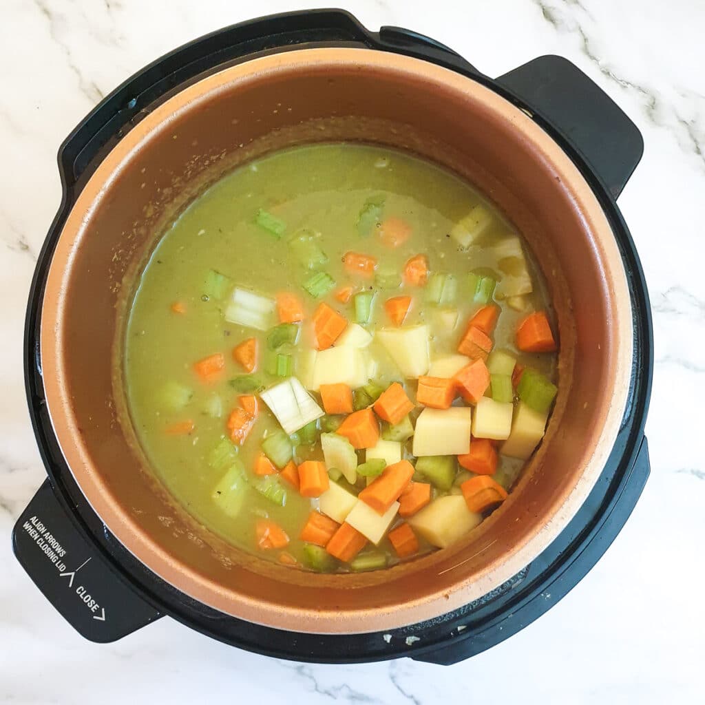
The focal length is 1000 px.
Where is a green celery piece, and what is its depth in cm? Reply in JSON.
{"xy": [438, 469], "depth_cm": 46.3}
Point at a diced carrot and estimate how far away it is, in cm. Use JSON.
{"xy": [387, 487], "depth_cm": 45.6}
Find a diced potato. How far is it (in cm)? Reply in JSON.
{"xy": [445, 520], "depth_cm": 45.6}
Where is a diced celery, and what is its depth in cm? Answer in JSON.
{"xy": [370, 215], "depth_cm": 48.2}
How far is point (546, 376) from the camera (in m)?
0.472
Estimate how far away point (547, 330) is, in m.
0.467
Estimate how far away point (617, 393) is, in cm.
39.5
